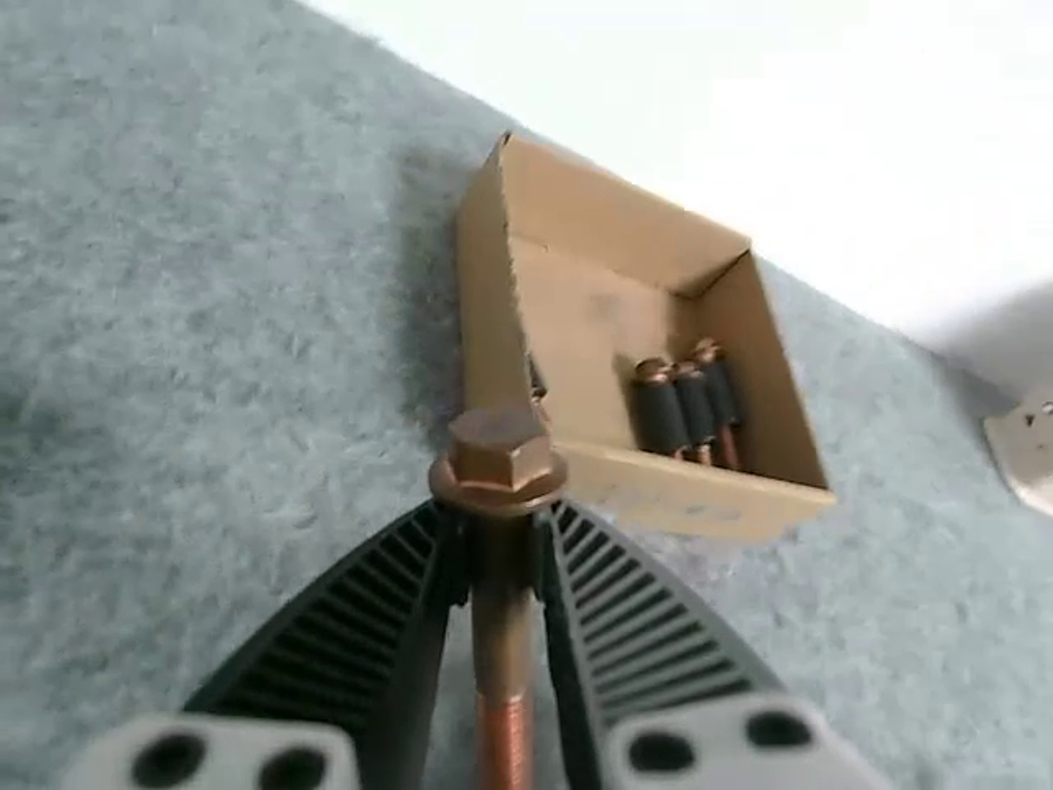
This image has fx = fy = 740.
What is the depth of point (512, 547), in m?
0.110
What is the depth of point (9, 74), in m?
0.265
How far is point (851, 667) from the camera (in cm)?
34.3
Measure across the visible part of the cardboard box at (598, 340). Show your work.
Real size ~ 17.6 cm
Edge pixels: (459, 275), (814, 443)
Apparent size = sqrt((814 - 459)**2 + (443 - 275)**2) = 393 px
